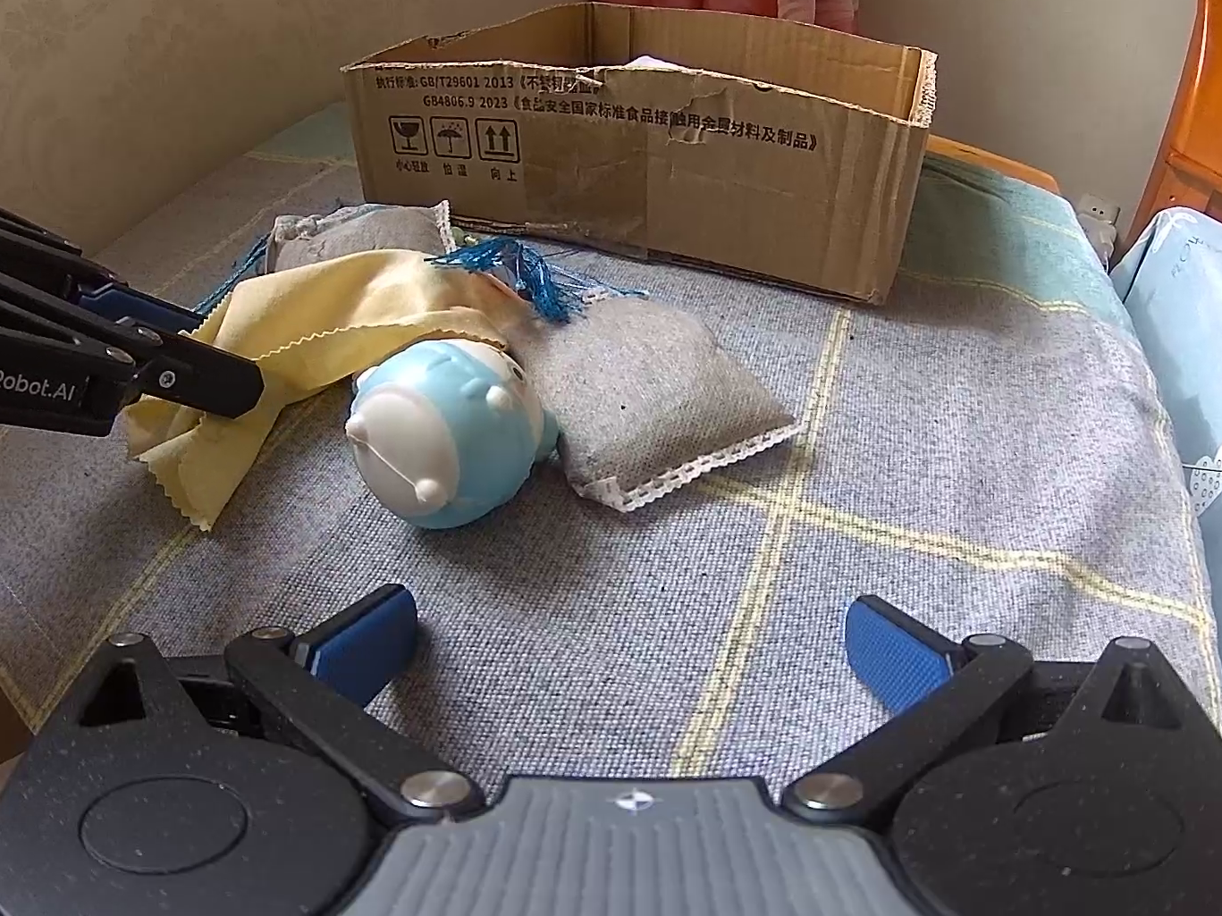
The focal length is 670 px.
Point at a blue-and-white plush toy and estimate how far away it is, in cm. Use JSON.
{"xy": [450, 428], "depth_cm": 14.0}
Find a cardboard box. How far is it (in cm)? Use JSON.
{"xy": [768, 162], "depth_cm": 21.5}
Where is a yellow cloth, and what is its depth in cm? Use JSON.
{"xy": [321, 323], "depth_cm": 19.6}
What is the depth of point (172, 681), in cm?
6.6
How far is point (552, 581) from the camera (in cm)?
15.9
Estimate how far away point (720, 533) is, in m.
0.17
